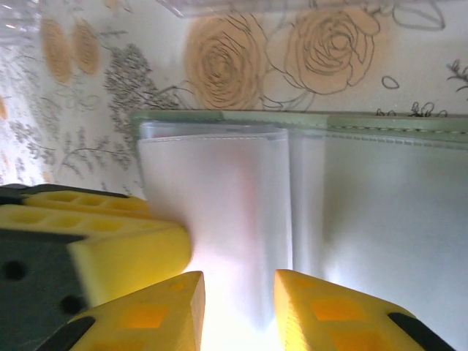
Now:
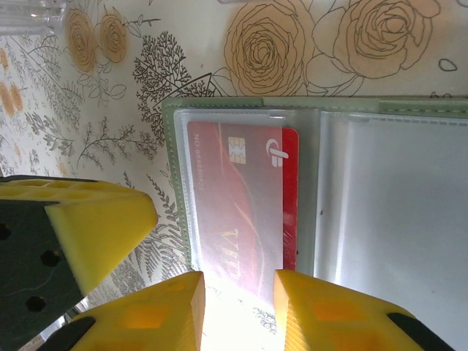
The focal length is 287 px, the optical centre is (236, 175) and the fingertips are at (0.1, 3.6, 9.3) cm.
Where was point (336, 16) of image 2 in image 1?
[285, 32]
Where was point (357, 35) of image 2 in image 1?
[306, 51]
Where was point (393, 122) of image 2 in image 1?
[344, 139]
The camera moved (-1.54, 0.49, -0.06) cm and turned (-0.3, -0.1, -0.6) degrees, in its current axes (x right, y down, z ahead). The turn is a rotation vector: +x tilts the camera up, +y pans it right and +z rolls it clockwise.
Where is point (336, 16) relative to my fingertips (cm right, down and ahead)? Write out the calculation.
Match in image 1: (285, 32)
Lens distortion: small
With the camera's turn undone = (285, 32) rotated by (0.3, 0.1, 0.6) degrees = (287, 31)
Parallax in x = 287 - 336 = -49 px
Pixels from centre = 287 - 236 = 51 px
Depth = (focal length · move right - pixels from centre · move ahead) / parallax = (287 · (-1.54) - 51 · (-0.06)) / (-49) = (-441.98 - (-3.06)) / (-49) = -438.92 / (-49) = 9.0 cm
Right of the camera = (x - centre x) · depth / focal length = (336 - 236) · 9.0 / 287 = 3.1 cm
Down from the camera = (y - centre y) · depth / focal length = (16 - 175) · 9.0 / 287 = -5.0 cm
From the fingertips = (right, down, depth) - fingertips = (3.1, -5.0, 9.0) - (0.1, 3.6, 9.3) = (3.0, -8.6, -0.3) cm
Is that point where the fingertips would close? no
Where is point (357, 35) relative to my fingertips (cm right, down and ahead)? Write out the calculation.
Match in image 1: (306, 51)
Lens distortion: small
With the camera's turn undone = (306, 51) rotated by (0.3, 0.1, 0.6) degrees = (308, 50)
Parallax in x = 308 - 357 = -49 px
Pixels from centre = 308 - 236 = 72 px
Depth = (focal length · move right - pixels from centre · move ahead) / parallax = (287 · (-1.54) - 72 · (-0.06)) / (-49) = (-441.98 - (-4.32)) / (-49) = -437.66 / (-49) = 8.9 cm
Right of the camera = (x - centre x) · depth / focal length = (357 - 236) · 8.9 / 287 = 3.8 cm
Down from the camera = (y - centre y) · depth / focal length = (35 - 175) · 8.9 / 287 = -4.3 cm
From the fingertips = (right, down, depth) - fingertips = (3.8, -4.3, 8.9) - (0.1, 3.6, 9.3) = (3.7, -7.9, -0.4) cm
Is that point where the fingertips would close? no
